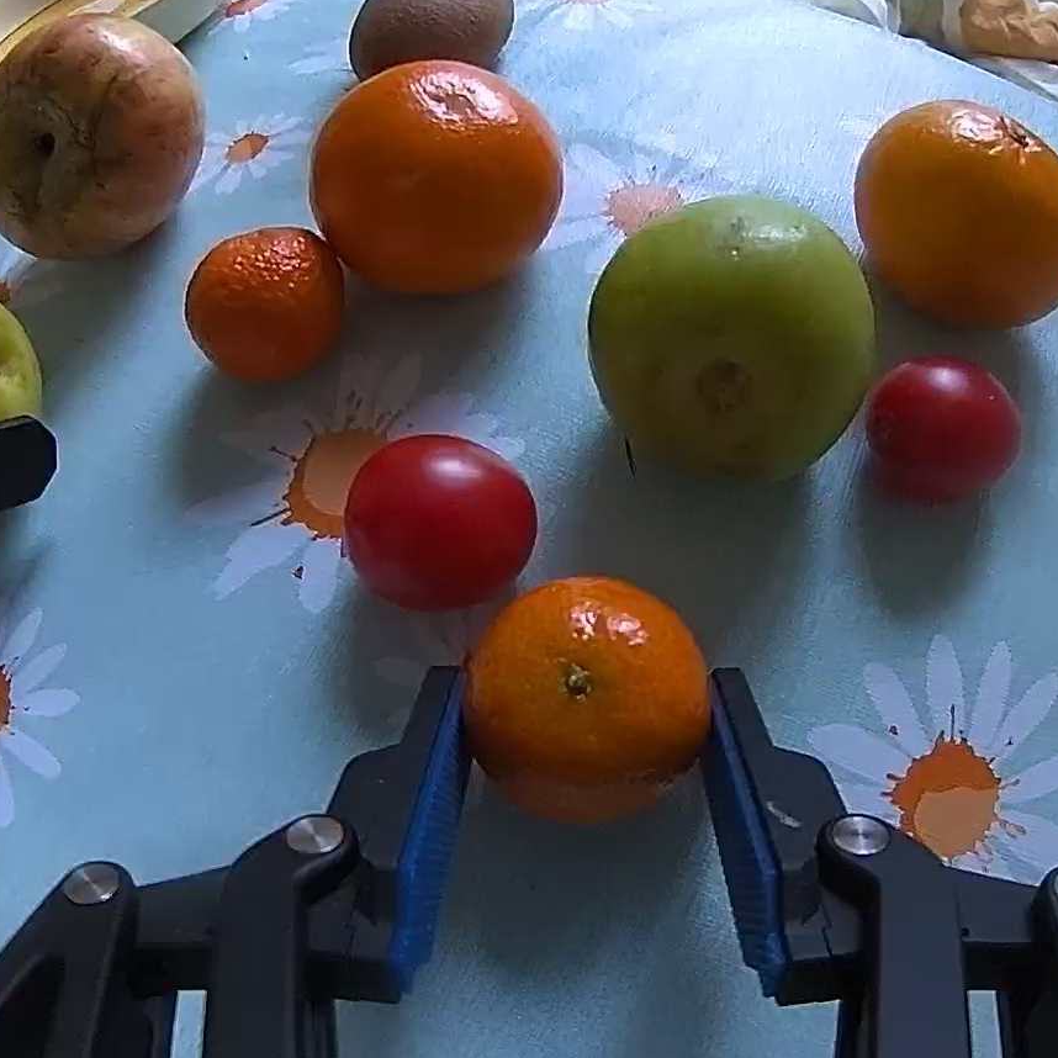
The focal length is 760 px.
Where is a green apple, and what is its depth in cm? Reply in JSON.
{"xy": [731, 313], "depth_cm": 11.5}
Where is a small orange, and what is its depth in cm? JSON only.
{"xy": [437, 174], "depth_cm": 13.9}
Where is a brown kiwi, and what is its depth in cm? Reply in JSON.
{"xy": [437, 8], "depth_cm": 18.7}
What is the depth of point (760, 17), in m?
0.24
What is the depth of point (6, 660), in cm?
13.2
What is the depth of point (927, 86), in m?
0.22
